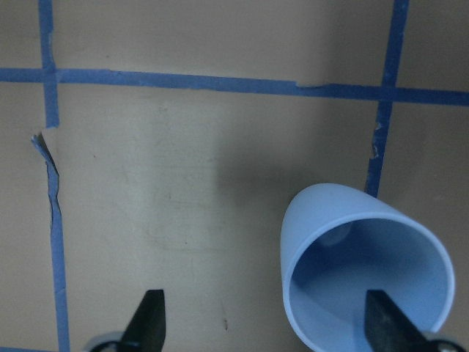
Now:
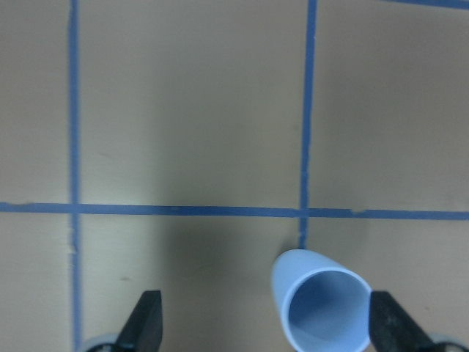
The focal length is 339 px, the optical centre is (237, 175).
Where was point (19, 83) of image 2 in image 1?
out of view
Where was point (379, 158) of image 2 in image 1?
out of view
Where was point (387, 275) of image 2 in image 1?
out of view
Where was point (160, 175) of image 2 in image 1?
out of view
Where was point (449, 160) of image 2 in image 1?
out of view
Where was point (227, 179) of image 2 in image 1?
out of view
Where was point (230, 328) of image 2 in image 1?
out of view
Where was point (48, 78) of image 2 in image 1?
out of view
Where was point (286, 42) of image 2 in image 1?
out of view
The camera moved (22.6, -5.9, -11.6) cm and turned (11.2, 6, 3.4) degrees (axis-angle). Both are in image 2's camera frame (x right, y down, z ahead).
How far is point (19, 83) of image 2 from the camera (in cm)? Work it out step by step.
Same point in image 1: out of view, so can't triangulate
Estimated depth ≈ 35.6 cm
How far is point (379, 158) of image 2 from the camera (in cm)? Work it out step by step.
Same point in image 1: out of view, so can't triangulate
Estimated depth ≈ 39.1 cm
